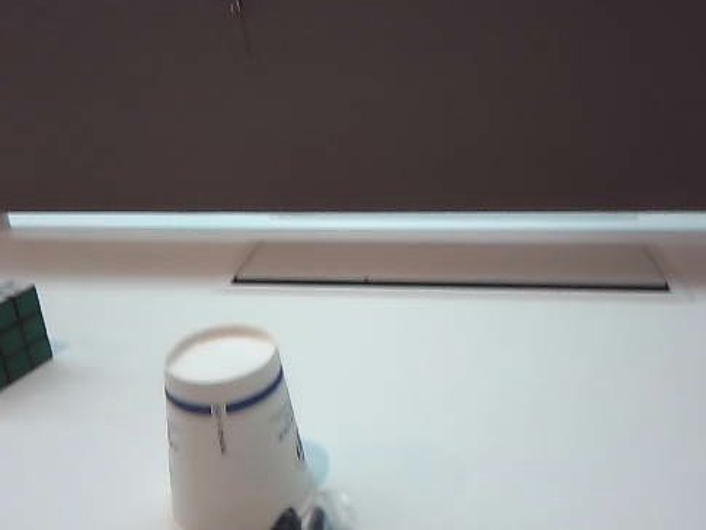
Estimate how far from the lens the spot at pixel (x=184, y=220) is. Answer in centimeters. 75.3 cm.
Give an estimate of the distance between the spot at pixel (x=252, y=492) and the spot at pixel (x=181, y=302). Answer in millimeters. 280 mm.
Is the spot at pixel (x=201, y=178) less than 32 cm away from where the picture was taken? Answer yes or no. No.
